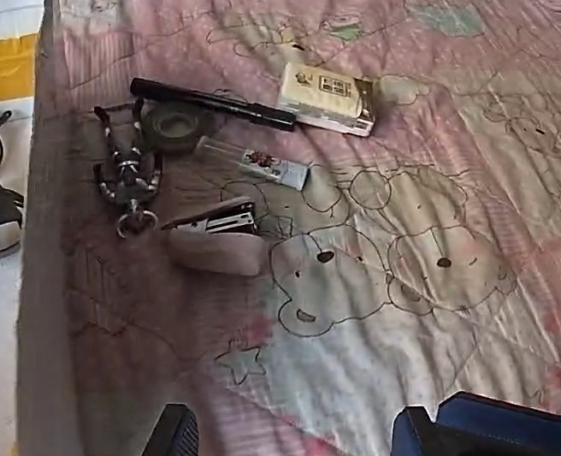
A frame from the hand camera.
(1) hey which is further back, the black marker pen located at 214,103 or the pink stapler located at 214,238
Solution: The black marker pen, it's more distant.
(2) Find the difference in distance from the camera, the pink cartoon-print quilt located at 509,251 versus the white open cardboard box located at 30,251.
Solution: About 18.1 cm.
(3) I want the one farther from the camera, the spot at 229,277 or the spot at 67,18.
Solution: The spot at 67,18.
(4) Can you tell how far the spot at 274,202 is from the camera?
Solution: Roughly 36.3 cm from the viewpoint.
